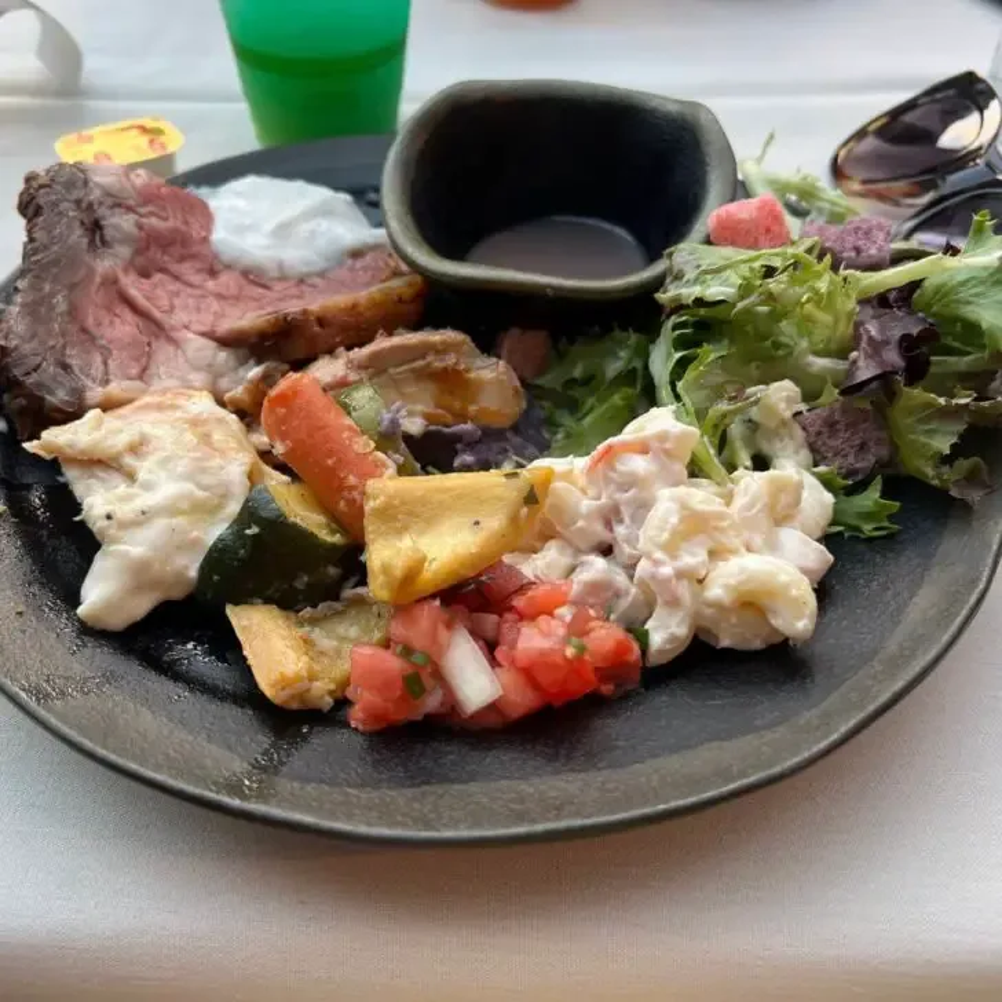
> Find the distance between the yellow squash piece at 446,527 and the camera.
Around 34.9 cm.
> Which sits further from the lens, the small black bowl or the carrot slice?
The small black bowl.
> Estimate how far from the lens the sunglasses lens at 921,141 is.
Around 50.4 cm.
